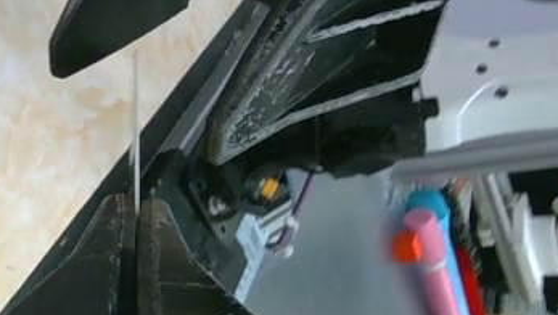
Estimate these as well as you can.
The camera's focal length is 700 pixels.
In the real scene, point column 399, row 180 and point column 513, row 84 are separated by 17.4 inches, point to point.
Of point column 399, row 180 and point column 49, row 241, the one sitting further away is point column 399, row 180.
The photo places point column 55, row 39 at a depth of 6.8 inches.
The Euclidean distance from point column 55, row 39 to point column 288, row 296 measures 18.2 inches.
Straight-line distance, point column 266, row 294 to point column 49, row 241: 9.7 inches.
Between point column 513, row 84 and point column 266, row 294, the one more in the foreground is point column 513, row 84.
